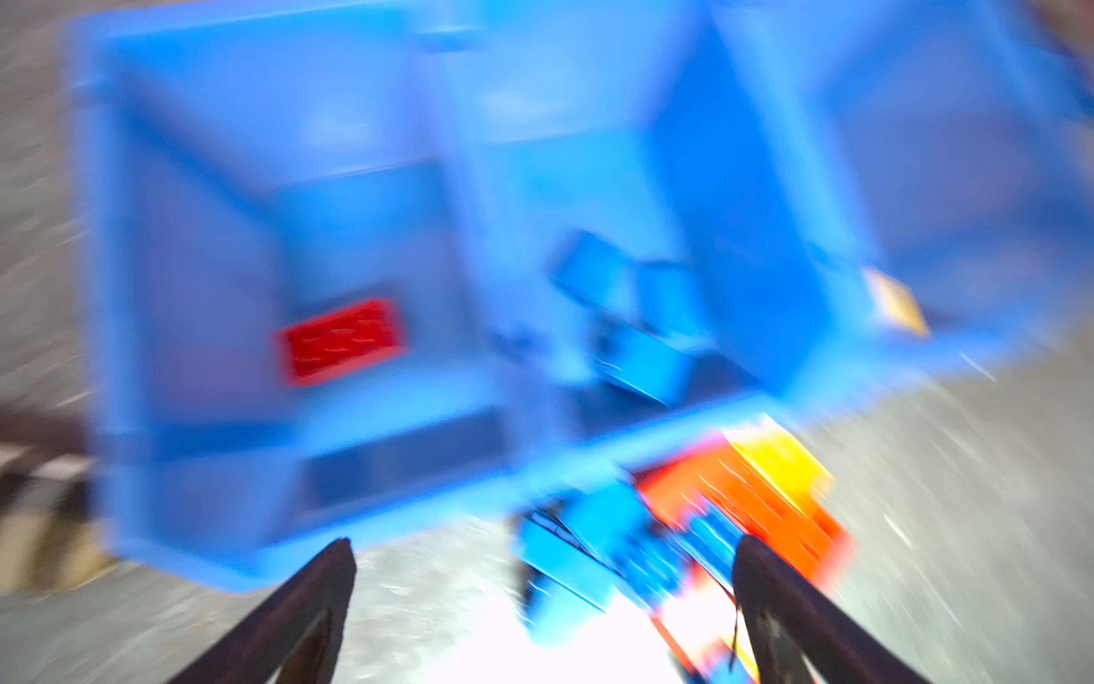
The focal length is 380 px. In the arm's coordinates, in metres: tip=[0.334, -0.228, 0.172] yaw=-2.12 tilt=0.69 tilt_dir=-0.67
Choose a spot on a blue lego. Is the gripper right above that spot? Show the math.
Blue lego: pixel (670, 300)
Spot straight below the gripper: (523, 490)
Gap right in the image ≈ 0.102 m
Gap up in the image ≈ 0.109 m
Image right, in the arm's axes = (cos(yaw), sin(yaw)) = (cos(-2.12), sin(-2.12)) = (-0.522, -0.853)
Image up, in the arm's axes = (-sin(yaw), cos(yaw)) = (0.853, -0.522)
Move = gap right × image right + gap up × image up = 0.102 × (-0.522, -0.853) + 0.109 × (0.853, -0.522) = (0.040, -0.144) m
Target = tip + move = (0.334, -0.228) + (0.040, -0.144) = (0.374, -0.372) m
Length of the move = √(0.040² + (-0.144)²) = 0.149 m
Lined up (within 0.02 m)? 0.149 ≥ 0.02, so no
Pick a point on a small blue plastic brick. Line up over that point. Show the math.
Small blue plastic brick: pixel (587, 276)
Spot straight below the gripper: (523, 490)
Gap right in the image ≈ 0.044 m
Gap up in the image ≈ 0.123 m
Image right, in the arm's axes = (cos(yaw), sin(yaw)) = (cos(-2.12), sin(-2.12)) = (-0.522, -0.853)
Image up, in the arm's axes = (-sin(yaw), cos(yaw)) = (0.853, -0.522)
Move = gap right × image right + gap up × image up = 0.044 × (-0.522, -0.853) + 0.123 × (0.853, -0.522) = (0.082, -0.102) m
Target = tip + move = (0.334, -0.228) + (0.082, -0.102) = (0.416, -0.330) m
Length of the move = √(0.082² + (-0.102)²) = 0.131 m
Lined up before moving (within 0.02 m)? 0.131 ≥ 0.02, so no
